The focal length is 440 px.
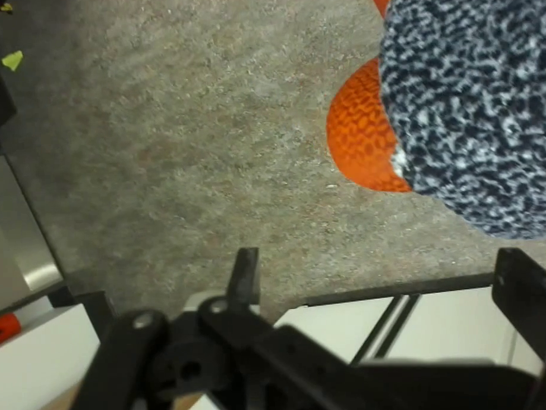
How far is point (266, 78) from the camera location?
164.6cm

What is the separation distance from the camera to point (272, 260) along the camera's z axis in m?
1.933

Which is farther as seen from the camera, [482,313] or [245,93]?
[245,93]

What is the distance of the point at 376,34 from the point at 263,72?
1.515ft

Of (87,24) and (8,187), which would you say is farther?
(8,187)

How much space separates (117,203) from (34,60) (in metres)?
0.910

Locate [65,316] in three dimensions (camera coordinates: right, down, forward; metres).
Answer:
(-1.319, 0.711, 2.827)

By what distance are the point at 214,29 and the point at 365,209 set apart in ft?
2.974

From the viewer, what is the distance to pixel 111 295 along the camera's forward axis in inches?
112.11

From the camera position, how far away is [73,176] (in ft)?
8.563

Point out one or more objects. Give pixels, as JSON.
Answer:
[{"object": "cloth", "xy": [519, 111]}]

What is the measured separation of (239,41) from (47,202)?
1.929 m

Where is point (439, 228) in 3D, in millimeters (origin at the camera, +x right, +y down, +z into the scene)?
(553, 77, 1426)

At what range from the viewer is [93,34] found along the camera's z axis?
6.936 feet

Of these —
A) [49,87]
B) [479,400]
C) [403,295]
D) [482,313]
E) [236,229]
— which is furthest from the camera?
[49,87]

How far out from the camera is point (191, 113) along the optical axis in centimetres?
191.8

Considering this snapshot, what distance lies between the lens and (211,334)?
109 mm

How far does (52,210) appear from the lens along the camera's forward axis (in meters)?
2.906
